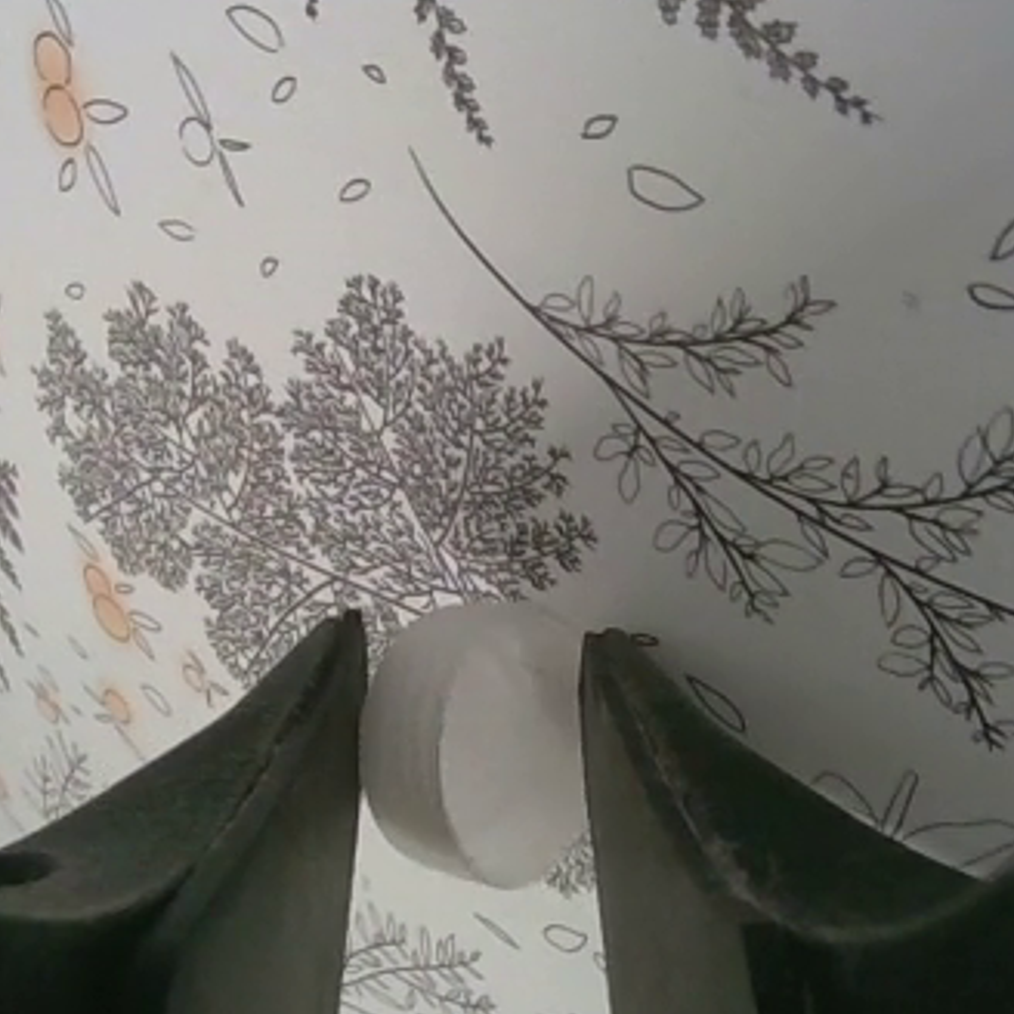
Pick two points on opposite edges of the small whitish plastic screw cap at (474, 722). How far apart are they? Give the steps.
True span ≈ 3.3 cm
Endpoints: (474, 604), (474, 879)
Span in the image = 879 − 604 = 275 px
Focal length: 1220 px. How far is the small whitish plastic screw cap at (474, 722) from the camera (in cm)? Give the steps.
Distance from the camera = focal length × true span ÷ span in the image = 1220 × 3.3 ÷ 275 = 14.6 cm
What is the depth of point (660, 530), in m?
0.137
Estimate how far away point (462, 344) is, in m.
0.146
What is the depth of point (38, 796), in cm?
29.7
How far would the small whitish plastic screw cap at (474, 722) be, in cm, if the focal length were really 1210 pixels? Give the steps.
Distance from the camera = focal length × true span ÷ span in the image = 1210 × 3.3 ÷ 275 = 14.5 cm
